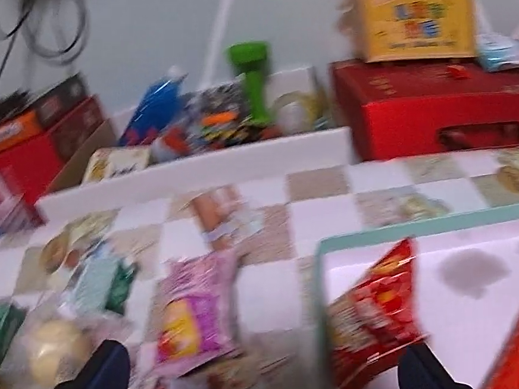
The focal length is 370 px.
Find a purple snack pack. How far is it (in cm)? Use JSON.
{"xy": [196, 335], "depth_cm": 21.9}
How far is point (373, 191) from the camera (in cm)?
32.8
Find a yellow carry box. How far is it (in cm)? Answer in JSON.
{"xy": [401, 18], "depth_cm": 46.0}
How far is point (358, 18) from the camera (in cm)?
48.9
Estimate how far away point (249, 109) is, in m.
0.599
